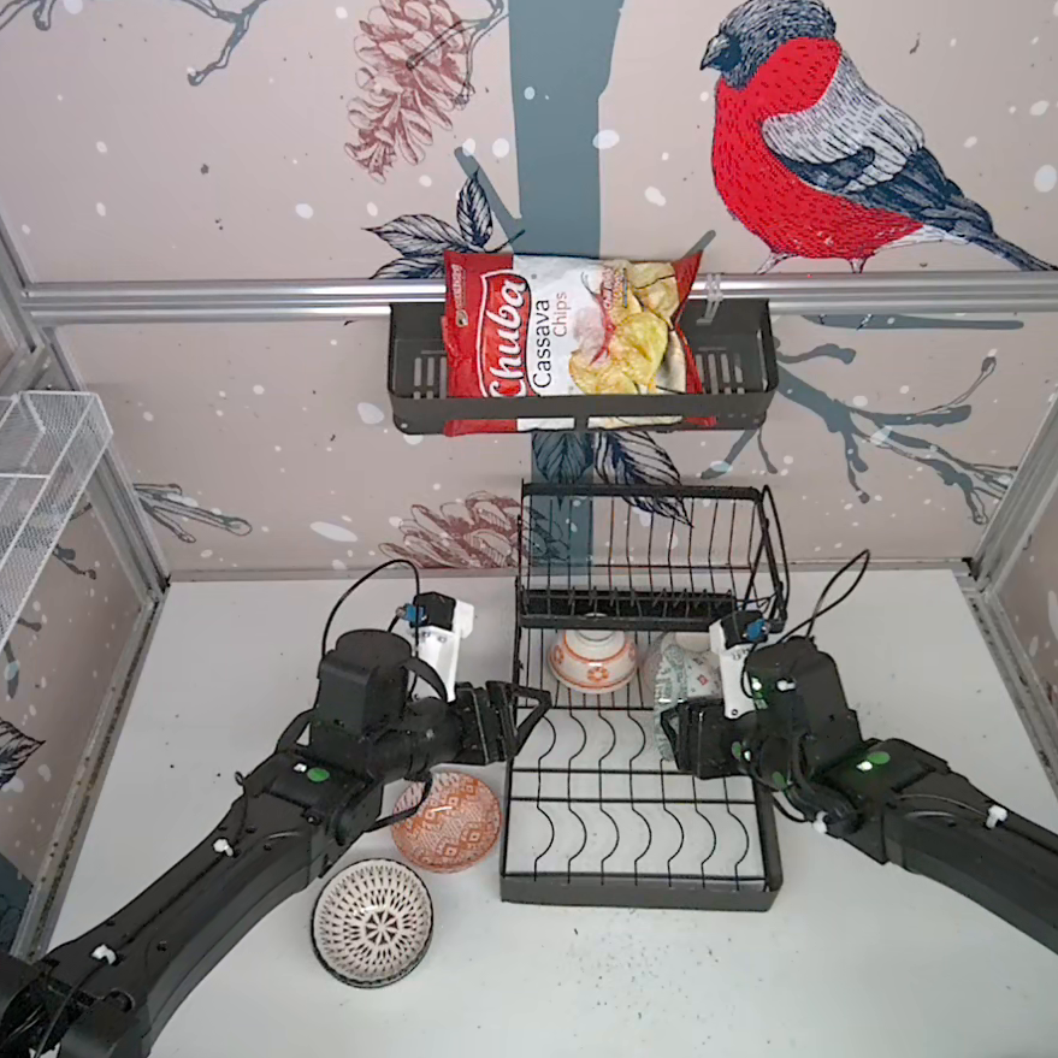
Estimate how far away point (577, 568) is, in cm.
119.3
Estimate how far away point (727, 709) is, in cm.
77.2
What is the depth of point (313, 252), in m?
0.92
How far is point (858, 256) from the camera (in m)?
0.95
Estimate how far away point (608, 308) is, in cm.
87.3
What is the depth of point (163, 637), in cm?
118.1
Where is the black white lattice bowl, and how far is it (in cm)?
(371, 921), 86.6 cm
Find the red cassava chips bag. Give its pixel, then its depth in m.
(515, 326), 0.882 m
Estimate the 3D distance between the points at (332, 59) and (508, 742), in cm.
64.2
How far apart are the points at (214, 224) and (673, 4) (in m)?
0.49
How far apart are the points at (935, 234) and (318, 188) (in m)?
0.65
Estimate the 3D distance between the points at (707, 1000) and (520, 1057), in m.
0.19
